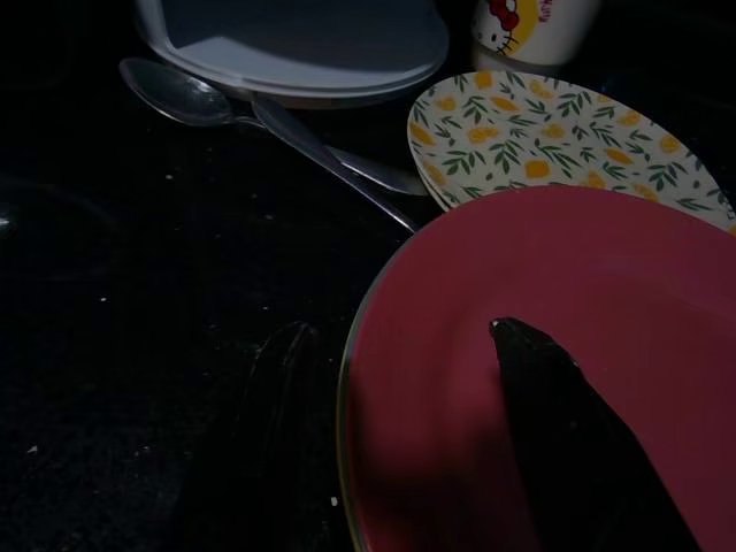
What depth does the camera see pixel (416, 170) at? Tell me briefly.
0.270 metres.
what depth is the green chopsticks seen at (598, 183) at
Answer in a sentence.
The camera can't see the green chopsticks from here.
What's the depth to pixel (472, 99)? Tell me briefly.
Depth: 0.313 metres.
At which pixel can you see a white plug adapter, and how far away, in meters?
There isn't a white plug adapter in this view.
